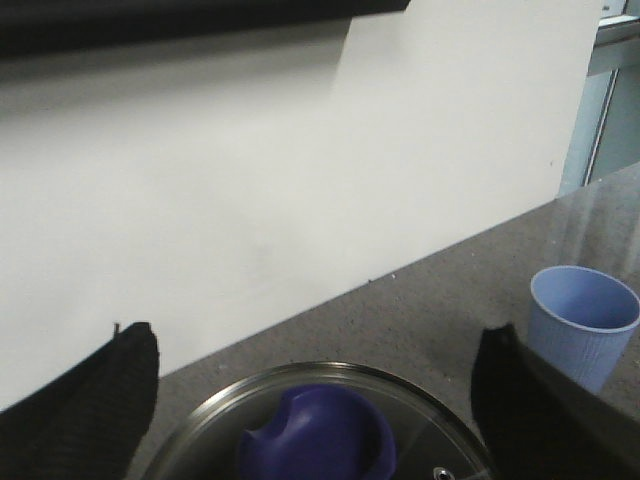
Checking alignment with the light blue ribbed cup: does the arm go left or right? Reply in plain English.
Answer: With the gripper as reference, the light blue ribbed cup sits to the right.
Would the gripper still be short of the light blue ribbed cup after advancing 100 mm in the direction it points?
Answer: Yes
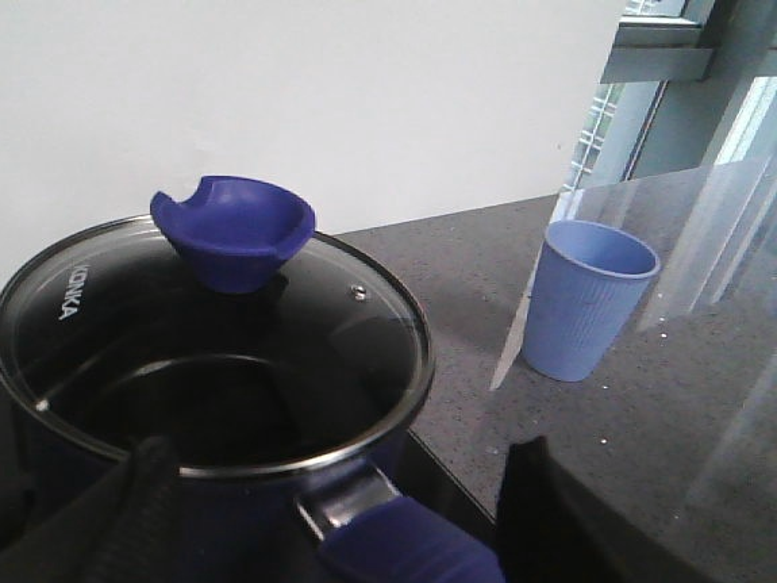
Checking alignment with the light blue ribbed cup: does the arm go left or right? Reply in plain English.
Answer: With the gripper as reference, the light blue ribbed cup sits to the right.
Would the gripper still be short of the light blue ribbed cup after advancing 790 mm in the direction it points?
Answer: No
